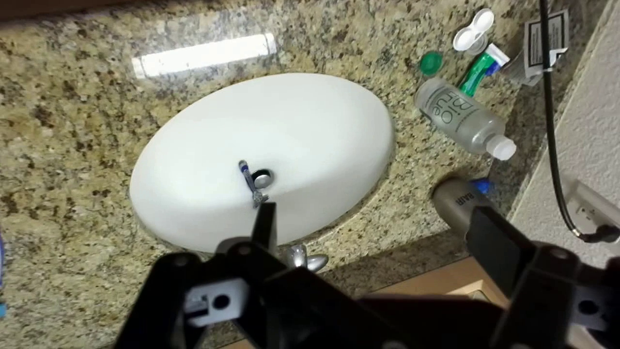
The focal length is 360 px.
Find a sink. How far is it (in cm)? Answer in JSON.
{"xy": [291, 125], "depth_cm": 51.6}
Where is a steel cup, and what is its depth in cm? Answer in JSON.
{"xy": [460, 204], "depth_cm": 65.7}
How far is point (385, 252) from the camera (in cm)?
79.5
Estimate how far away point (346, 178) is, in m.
0.626
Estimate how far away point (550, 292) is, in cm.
9.0
